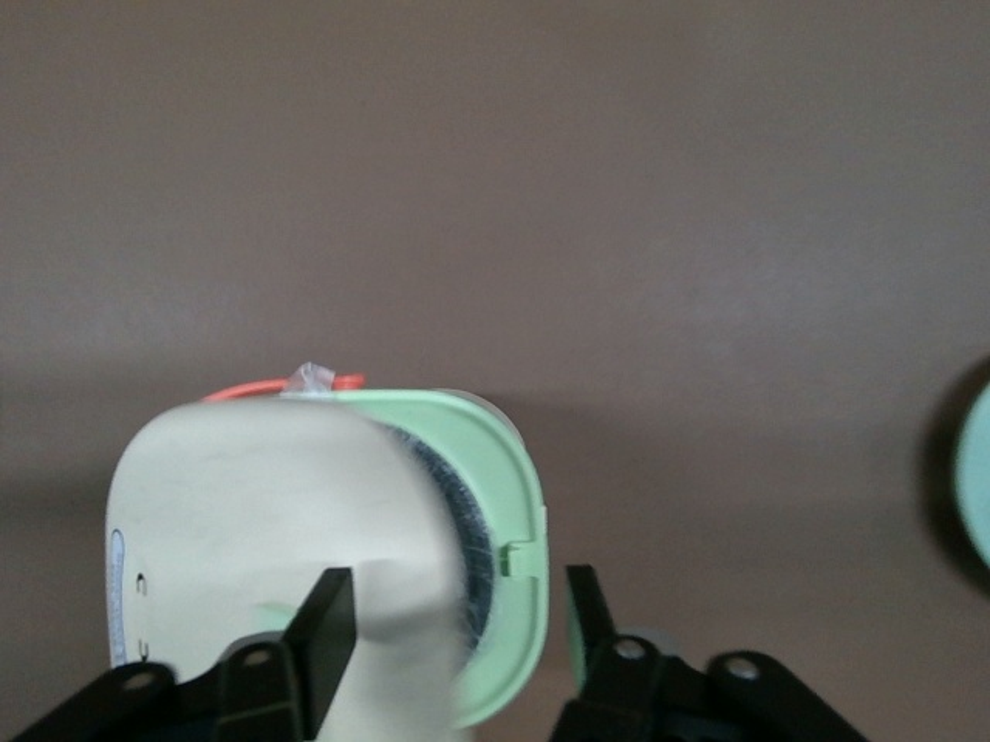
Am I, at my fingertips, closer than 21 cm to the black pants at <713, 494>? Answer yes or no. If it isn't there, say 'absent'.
absent
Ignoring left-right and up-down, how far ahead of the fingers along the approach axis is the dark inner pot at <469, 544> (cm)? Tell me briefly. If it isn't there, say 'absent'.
9.1 cm ahead.
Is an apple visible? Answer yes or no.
no
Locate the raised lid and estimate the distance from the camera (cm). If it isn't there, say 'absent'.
<256, 510>, 17.7 cm
